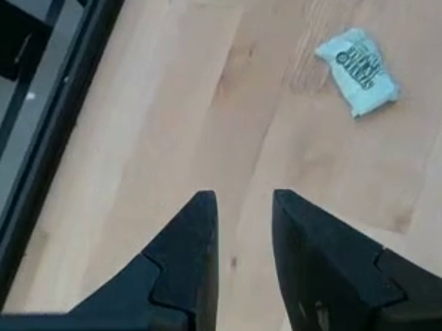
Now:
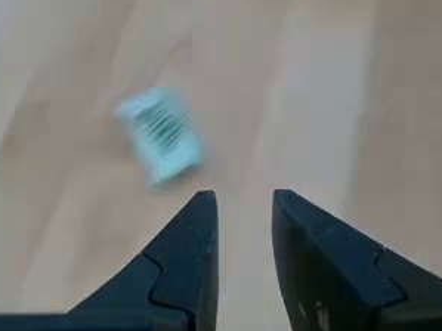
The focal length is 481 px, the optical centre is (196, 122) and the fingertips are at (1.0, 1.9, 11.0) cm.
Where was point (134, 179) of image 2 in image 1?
[338, 111]
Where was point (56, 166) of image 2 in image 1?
[267, 100]
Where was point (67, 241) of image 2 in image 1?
[279, 164]
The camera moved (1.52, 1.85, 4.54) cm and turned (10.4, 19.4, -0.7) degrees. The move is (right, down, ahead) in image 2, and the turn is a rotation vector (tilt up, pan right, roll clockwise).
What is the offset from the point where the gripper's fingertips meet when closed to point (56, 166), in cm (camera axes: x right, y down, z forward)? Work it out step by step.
In image 1: (267, 100)
Lens distortion: small
With the camera's turn undone = (267, 100) rotated by (-10.4, -19.4, 0.7) degrees = (102, 189)
Parallax in x = 102 − 56 = 46 px
Pixels from centre = 102 − 196 = -94 px
Depth = (focal length × move right − pixels from centre × move ahead) ÷ parallax = (481 × 1.52 − (-94) × 4.54) ÷ 46 = (731.12 − (-426.76)) ÷ 46 = 1157.88 ÷ 46 = 25.2 cm
Right of the camera = (x − centre x) × depth ÷ focal length = (56 − 196) × 25.2 ÷ 481 = -7.3 cm
Down from the camera = (y − centre y) × depth ÷ focal length = (166 − 122) × 25.2 ÷ 481 = 2.3 cm
Offset = (right, down, depth) − fingertips = (-7.3, 2.3, 25.2) − (1.0, 1.9, 11.0) = (-8.3, 0.4, 14.2) cm
Between the fingers? no
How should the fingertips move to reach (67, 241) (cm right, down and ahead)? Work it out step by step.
In image 1: (279, 164)
Lens distortion: small
With the camera's turn undone = (279, 164) rotated by (-10.4, -19.4, 0.7) degrees = (113, 255)
Parallax in x = 113 − 67 = 46 px
Pixels from centre = 113 − 196 = -83 px
Depth = (focal length × move right − pixels from centre × move ahead) ÷ parallax = (481 × 1.52 − (-83) × 4.54) ÷ 46 = (731.12 − (-376.82)) ÷ 46 = 1107.94 ÷ 46 = 24.1 cm
Right of the camera = (x − centre x) × depth ÷ focal length = (67 − 196) × 24.1 ÷ 481 = -6.5 cm
Down from the camera = (y − centre y) × depth ÷ focal length = (241 − 122) × 24.1 ÷ 481 = 6.0 cm
Offset = (right, down, depth) − fingertips = (-6.5, 6.0, 24.1) − (1.0, 1.9, 11.0) = (-7.5, 4.1, 13.1) cm
Between the fingers? no
